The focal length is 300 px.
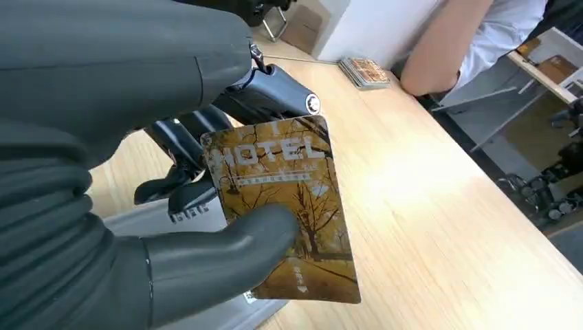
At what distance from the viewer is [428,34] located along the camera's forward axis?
528 millimetres

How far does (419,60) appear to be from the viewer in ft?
1.80

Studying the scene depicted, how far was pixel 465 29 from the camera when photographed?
0.49 meters

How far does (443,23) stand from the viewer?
504 millimetres

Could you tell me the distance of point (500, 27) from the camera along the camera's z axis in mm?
558

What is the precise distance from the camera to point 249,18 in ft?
1.25

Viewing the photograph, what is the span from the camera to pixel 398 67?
0.62 metres
